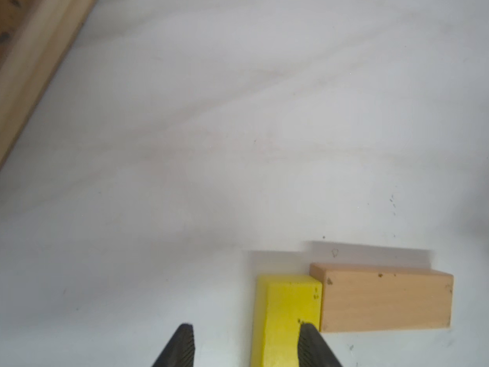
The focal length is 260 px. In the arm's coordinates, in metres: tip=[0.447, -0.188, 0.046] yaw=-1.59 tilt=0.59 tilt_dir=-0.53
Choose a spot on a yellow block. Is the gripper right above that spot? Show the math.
Yellow block: pixel (281, 352)
Where the gripper would land: (225, 305)
Error right in the image ≈ 0.022 m
Error up in the image ≈ -0.017 m
Image right, in the arm's axes = (cos(yaw), sin(yaw)) = (cos(-1.59), sin(-1.59)) = (-0.019, -1.000)
Image up, in the arm's axes = (-sin(yaw), cos(yaw)) = (1.000, -0.019)
Move = error right · image right + error up · image up = 0.022 · (-0.019, -1.000) + (-0.017) · (1.000, -0.019) = (-0.017, -0.022) m
New position = tip + move = (0.447, -0.188) + (-0.017, -0.022) = (0.430, -0.210) m
Length of the move = √((-0.017)² + (-0.022)²) = 0.028 m
Lined up (within 0.02 m)? 0.028 ≥ 0.02, so no
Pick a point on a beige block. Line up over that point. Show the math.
Beige block: pixel (384, 300)
Where the gripper would land: (225, 305)
Error right in the image ≈ 0.081 m
Error up in the image ≈ -0.001 m
Image right, in the arm's axes = (cos(yaw), sin(yaw)) = (cos(-1.59), sin(-1.59)) = (-0.019, -1.000)
Image up, in the arm's axes = (-sin(yaw), cos(yaw)) = (1.000, -0.019)
Move = error right · image right + error up · image up = 0.081 · (-0.019, -1.000) + (-0.001) · (1.000, -0.019) = (-0.003, -0.081) m
New position = tip + move = (0.447, -0.188) + (-0.003, -0.081) = (0.444, -0.269) m
Length of the move = √((-0.003)² + (-0.081)²) = 0.081 m
Lined up to begin with (within 0.02 m)? 0.081 ≥ 0.02, so no
